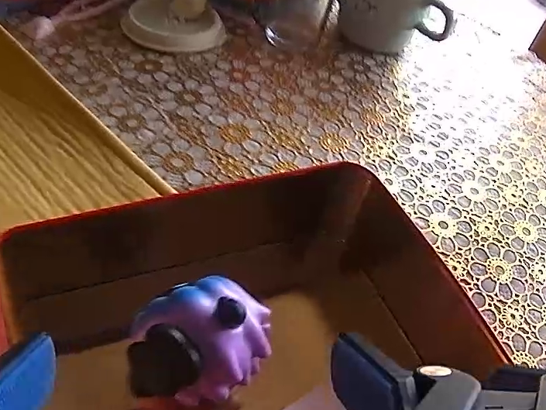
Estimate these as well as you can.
Looking at this photo, what's the depth of the lid near (150, 23) in inches?
18.0 in from the camera.
How much is the width of the purple toy near (201, 338) in inches?
My estimate is 2.0 in.
Quick one: depth of the purple toy near (201, 338) in inches?
The depth is 8.2 in.
Distance between the purple toy near (201, 338) and the lid near (150, 23) please
Use inches.
About 12.6 in.
